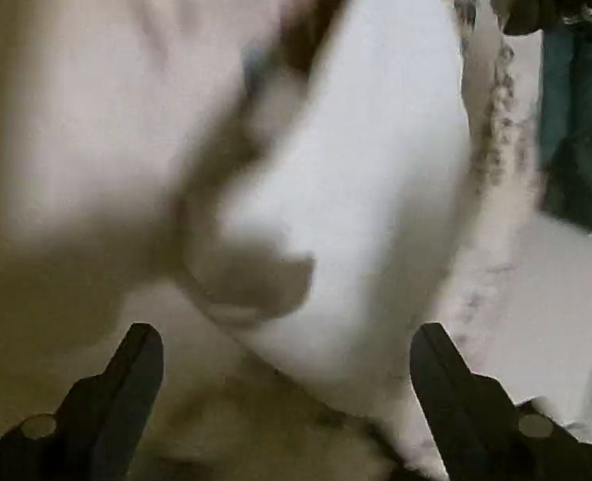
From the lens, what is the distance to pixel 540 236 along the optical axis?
3.433 ft

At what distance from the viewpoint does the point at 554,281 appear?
3.299ft

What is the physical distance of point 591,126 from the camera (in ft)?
2.631

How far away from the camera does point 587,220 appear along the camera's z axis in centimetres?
96.2

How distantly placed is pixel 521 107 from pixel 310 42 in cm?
61.7

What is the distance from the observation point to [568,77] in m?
0.748

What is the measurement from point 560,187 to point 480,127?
1.939 ft

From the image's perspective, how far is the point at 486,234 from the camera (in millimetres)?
669

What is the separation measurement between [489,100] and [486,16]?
0.337ft

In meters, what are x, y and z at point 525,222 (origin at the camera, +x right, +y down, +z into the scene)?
(0.532, -0.033, 1.032)

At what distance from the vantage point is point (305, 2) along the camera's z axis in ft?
0.631

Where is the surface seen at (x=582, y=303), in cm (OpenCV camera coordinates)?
(65.9, 15.8, 97.0)

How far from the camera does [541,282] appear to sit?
1010 mm

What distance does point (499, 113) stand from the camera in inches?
22.26

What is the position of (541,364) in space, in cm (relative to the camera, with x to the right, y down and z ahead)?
(54.1, 28.4, 94.9)
